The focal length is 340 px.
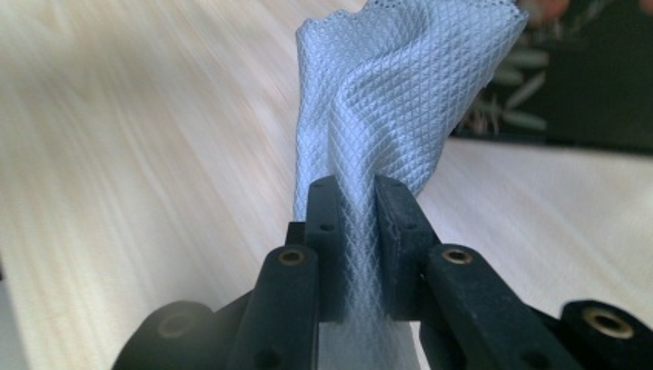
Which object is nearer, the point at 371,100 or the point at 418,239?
the point at 418,239

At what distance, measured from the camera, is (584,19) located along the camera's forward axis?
0.104m

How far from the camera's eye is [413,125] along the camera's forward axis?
0.322 feet

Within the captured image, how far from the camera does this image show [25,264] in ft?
0.538

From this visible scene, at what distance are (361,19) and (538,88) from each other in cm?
8.0

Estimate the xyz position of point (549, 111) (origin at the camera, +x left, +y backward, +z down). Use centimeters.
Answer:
(-9.3, -13.9, -3.0)

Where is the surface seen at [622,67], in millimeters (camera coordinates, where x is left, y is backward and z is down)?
(-103, -115, -41)

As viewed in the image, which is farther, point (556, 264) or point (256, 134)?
point (256, 134)

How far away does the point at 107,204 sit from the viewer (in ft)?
0.564

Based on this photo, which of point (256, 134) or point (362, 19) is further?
point (256, 134)

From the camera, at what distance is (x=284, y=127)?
0.178 m

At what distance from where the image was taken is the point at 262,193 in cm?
16.6

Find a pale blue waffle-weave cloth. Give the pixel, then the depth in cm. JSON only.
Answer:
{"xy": [393, 93], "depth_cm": 9.5}

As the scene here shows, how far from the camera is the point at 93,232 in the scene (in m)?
0.167

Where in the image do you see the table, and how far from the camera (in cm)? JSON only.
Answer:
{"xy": [116, 154], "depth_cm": 18.2}

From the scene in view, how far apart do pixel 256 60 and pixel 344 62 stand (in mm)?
110

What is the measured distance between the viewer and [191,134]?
0.596 ft

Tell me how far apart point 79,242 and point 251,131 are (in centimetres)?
10.2

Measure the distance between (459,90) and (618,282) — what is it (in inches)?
4.56
